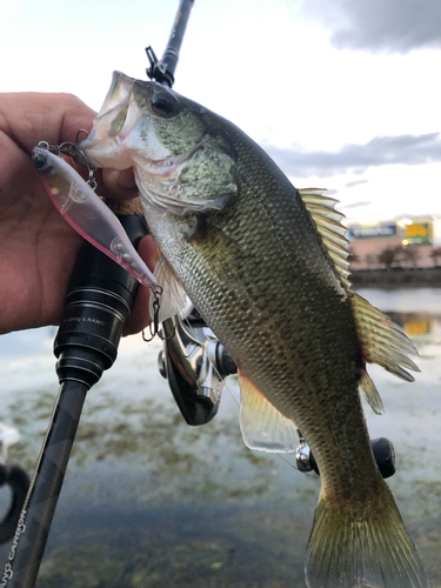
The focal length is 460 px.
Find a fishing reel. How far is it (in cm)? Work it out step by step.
Location: (207, 383)
Opposite edges: (162, 339), (391, 475)
Size in pixels = √((391 − 162)² + (475 − 339)²) = 266 px
Physical size ≈ 10.5 cm
Depth = focal length × physical size ÷ size in pixels = 460 × 10.5 ÷ 266 = 18.2 cm
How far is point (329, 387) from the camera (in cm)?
11.9
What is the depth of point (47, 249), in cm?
16.8
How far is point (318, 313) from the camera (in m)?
0.119
